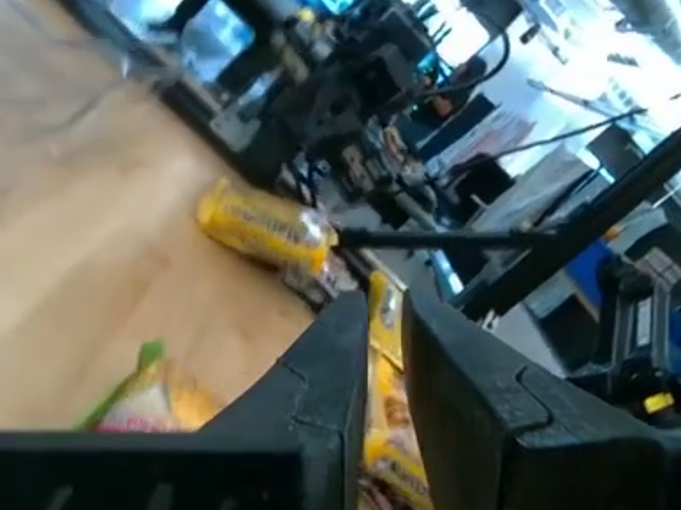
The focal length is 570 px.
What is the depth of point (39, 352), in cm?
28.9
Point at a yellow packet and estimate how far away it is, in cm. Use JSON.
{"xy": [277, 231], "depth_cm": 55.3}
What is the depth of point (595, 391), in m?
0.82
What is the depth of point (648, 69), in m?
4.68
